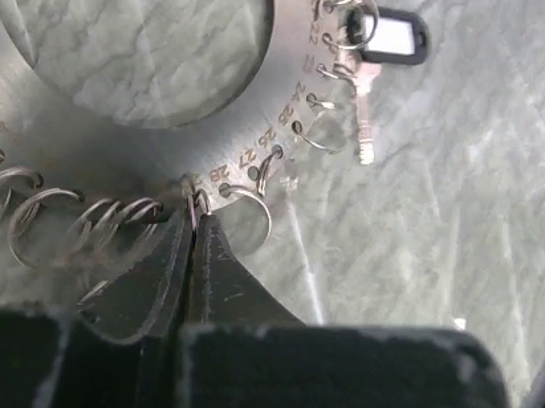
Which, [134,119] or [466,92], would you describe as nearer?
[134,119]

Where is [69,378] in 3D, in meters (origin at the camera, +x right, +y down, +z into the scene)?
(-0.015, 0.013, 0.037)

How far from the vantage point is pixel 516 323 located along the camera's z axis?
28.2cm

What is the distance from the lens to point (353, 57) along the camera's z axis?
199 mm

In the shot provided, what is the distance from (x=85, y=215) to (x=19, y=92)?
0.037 meters

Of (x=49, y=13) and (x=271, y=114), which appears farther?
(x=271, y=114)

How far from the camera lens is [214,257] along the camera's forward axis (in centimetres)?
10.7

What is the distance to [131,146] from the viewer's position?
5.69 inches

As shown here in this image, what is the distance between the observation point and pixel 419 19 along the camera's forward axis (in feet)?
0.729

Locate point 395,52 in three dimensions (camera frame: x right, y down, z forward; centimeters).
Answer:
(5.0, -6.2, 21.4)

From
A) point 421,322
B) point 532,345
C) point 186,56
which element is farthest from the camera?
point 532,345

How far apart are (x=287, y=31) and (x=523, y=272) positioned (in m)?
0.189

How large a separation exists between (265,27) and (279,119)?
0.032 metres

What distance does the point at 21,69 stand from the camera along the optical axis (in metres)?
0.124

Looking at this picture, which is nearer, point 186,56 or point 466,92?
point 186,56

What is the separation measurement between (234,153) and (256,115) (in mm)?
15

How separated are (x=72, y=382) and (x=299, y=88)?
15.4cm

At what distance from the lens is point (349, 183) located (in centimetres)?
20.4

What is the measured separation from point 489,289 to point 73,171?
0.211m

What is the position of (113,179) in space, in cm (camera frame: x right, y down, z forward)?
(-4.4, -0.7, 14.1)

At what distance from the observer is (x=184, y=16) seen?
15.6 centimetres

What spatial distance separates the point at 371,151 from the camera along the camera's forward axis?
0.209m

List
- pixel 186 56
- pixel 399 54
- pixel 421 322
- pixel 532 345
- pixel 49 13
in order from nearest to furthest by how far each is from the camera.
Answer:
pixel 49 13 → pixel 186 56 → pixel 399 54 → pixel 421 322 → pixel 532 345
